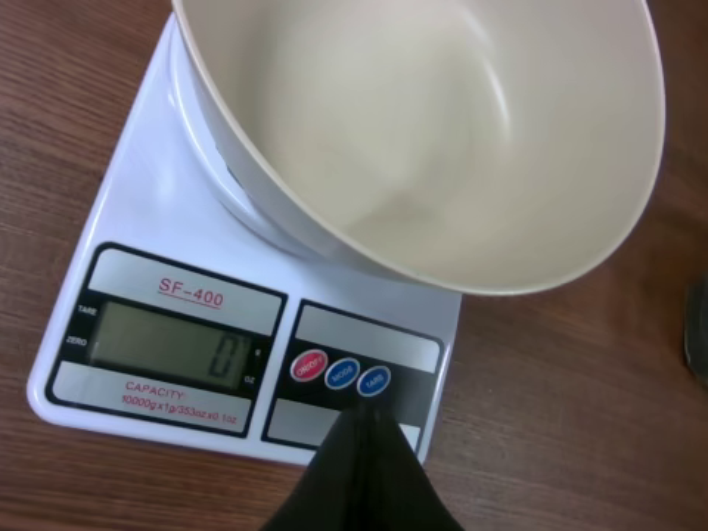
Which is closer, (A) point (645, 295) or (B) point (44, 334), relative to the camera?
(B) point (44, 334)

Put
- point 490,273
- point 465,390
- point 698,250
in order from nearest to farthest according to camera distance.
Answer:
point 490,273 → point 465,390 → point 698,250

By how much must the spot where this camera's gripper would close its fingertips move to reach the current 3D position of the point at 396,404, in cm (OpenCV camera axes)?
(1.5, 2.4, 10.5)

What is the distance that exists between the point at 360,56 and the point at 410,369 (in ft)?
0.431

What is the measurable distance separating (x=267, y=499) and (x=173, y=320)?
83 mm

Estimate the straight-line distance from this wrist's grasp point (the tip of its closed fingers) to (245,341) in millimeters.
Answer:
95

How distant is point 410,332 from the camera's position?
0.204 metres

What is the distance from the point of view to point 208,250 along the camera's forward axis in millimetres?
176

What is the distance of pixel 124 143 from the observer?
17.2 centimetres

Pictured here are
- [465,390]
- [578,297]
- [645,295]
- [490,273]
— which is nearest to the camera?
[490,273]

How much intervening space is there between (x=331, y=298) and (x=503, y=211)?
0.078 metres

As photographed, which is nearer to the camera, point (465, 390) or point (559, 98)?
point (559, 98)

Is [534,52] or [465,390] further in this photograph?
[465,390]

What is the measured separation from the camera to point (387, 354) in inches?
7.85

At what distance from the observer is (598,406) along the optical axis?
0.269 meters

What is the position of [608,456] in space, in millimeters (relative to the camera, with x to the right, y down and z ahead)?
(146, 110, 267)

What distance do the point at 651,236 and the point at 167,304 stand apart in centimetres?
30.0

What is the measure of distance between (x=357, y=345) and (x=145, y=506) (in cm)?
9.8

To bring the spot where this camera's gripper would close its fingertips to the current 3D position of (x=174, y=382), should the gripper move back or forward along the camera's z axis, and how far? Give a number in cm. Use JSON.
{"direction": "forward", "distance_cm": 7.5}

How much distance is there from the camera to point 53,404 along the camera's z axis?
15.7cm

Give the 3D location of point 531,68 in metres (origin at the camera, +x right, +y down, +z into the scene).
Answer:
(0.075, -0.084, 0.200)

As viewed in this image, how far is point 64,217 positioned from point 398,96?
0.139m

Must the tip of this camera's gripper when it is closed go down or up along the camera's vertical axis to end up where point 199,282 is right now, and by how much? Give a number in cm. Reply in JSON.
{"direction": "up", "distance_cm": 2.8}

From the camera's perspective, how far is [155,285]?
0.555 feet

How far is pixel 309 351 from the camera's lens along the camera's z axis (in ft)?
0.616

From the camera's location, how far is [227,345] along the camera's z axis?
0.177 metres

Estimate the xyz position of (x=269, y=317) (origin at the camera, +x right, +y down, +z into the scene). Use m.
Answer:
(-0.032, 0.020, 0.183)
